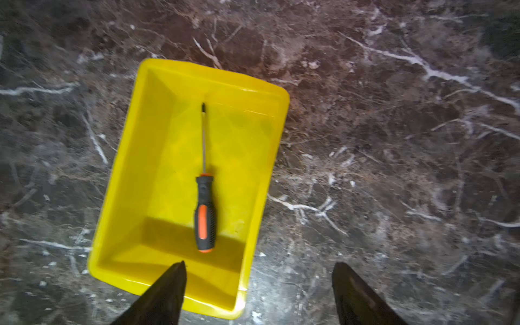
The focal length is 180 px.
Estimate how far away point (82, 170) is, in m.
0.29
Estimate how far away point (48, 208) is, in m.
0.29
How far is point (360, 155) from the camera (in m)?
0.27
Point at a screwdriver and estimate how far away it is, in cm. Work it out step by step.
Pixel: (204, 212)
Opposite edges: (205, 105), (205, 252)
Span in pixels = 252 - 105 = 147 px
Real span: about 19.9 cm
Depth = focal length * real span / span in pixels = 180 * 19.9 / 147 = 24.4 cm
